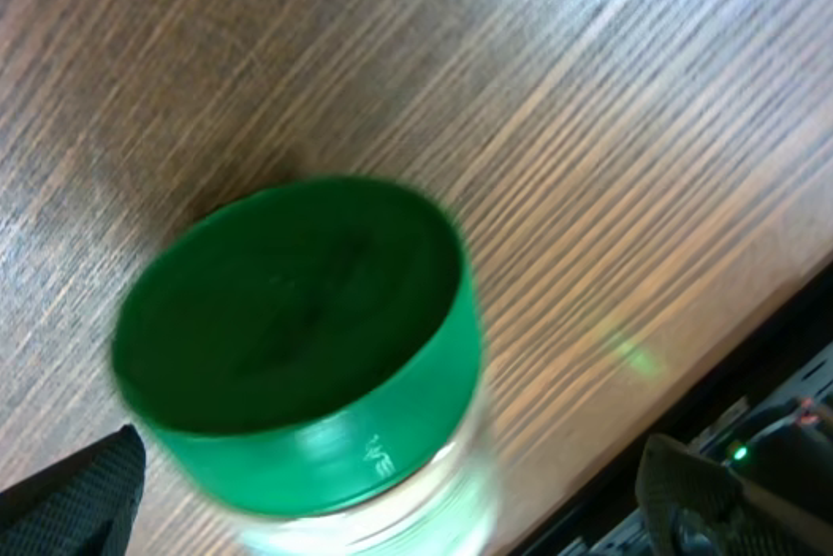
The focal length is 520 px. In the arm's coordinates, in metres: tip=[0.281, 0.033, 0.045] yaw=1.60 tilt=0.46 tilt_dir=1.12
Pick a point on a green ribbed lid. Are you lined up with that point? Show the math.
Green ribbed lid: pixel (295, 357)
Where the gripper would land: (305, 280)
Error right in the image ≈ -0.013 m
Error up in the image ≈ 0.023 m (as if seen from straight overhead; perspective puts the point's pixel below the landing spot)
Image right, in the arm's axes = (cos(yaw), sin(yaw)) = (cos(1.60), sin(1.60)) = (-0.029, 1.000)
Image up, in the arm's axes = (-sin(yaw), cos(yaw)) = (-1.000, -0.029)
Move = error right × image right + error up × image up = -0.013 × (-0.029, 1.000) + 0.023 × (-1.000, -0.029) = (-0.023, -0.014) m
New position = tip + move = (0.281, 0.033) + (-0.023, -0.014) = (0.258, 0.019) m
Distance to move = √((-0.023)² + (-0.014)²) = 0.027 m
Lined up (within 0.02 m)? 0.027 ≥ 0.02, so no
